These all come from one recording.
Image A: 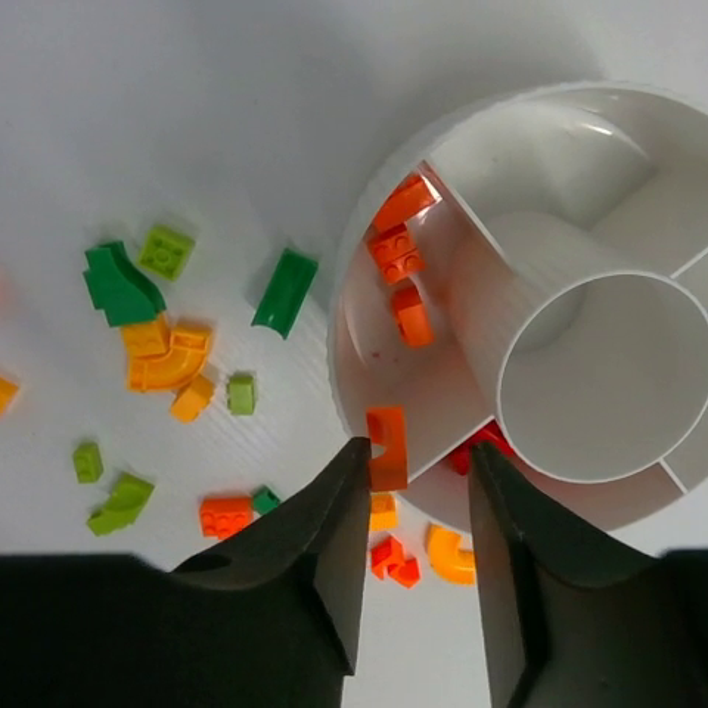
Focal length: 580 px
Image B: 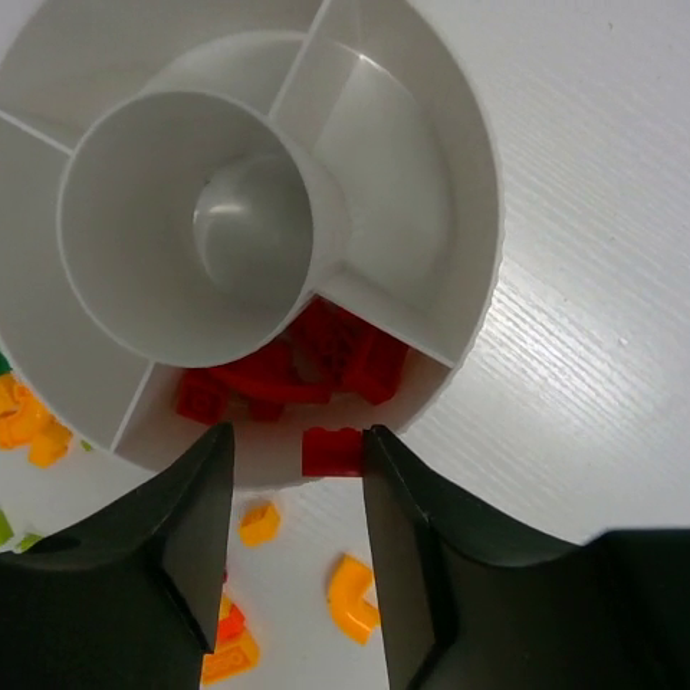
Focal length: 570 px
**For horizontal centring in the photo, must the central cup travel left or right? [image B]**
right

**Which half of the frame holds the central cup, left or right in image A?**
right

